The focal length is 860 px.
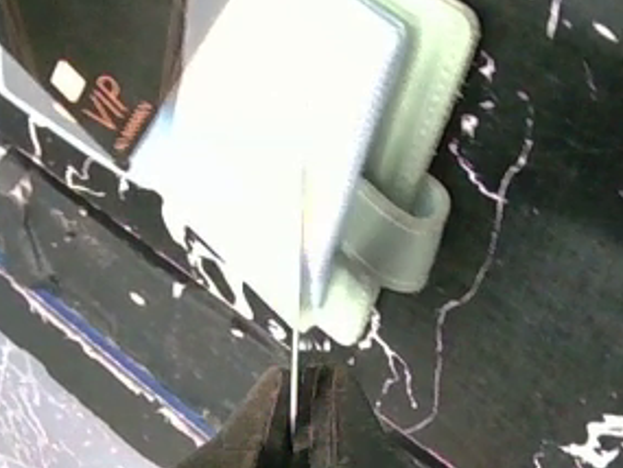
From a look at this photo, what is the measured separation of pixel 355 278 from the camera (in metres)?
0.216

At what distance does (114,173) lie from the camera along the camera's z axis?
0.905 ft

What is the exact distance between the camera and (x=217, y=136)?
0.211 meters

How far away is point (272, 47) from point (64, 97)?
8.2cm

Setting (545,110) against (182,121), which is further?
(182,121)

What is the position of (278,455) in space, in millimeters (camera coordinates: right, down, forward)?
(-4, 30, 117)

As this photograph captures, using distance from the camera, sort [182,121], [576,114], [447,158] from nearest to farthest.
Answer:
[576,114] → [447,158] → [182,121]

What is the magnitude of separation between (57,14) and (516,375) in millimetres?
148

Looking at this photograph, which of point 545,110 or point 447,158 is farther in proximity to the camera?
point 447,158

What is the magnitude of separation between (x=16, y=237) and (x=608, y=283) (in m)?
0.250

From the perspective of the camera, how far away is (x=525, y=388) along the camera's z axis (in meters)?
0.204

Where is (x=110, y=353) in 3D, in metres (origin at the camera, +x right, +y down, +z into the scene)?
(-0.080, 0.048, 0.343)

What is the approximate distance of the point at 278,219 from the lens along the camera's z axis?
211 millimetres

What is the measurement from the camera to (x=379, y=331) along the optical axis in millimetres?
229

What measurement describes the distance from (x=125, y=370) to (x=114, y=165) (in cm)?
10.4

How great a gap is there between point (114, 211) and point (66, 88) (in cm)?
5.7

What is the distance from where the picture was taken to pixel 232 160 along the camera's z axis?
0.211 meters

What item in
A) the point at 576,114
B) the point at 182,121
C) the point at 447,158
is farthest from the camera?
the point at 182,121

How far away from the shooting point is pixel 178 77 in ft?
0.692

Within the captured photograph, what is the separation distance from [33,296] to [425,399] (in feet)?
0.642

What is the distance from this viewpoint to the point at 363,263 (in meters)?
0.209

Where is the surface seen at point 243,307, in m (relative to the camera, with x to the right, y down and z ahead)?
(-0.021, 0.023, 0.267)

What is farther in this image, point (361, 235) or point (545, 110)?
point (361, 235)
